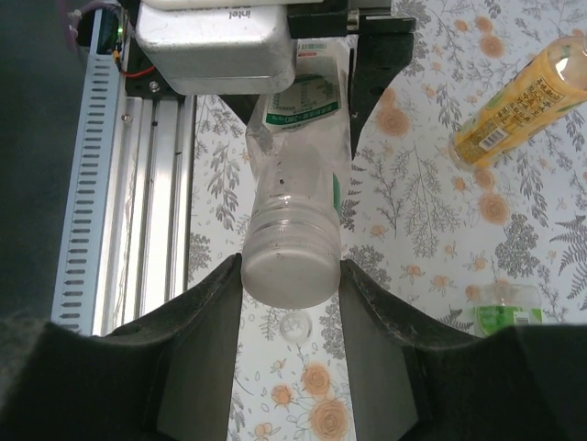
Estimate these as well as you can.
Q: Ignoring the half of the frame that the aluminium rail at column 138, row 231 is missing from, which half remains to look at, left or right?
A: left
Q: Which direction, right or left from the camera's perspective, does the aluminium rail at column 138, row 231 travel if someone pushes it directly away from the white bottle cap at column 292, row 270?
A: left
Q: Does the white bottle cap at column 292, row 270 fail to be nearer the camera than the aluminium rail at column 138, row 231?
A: no
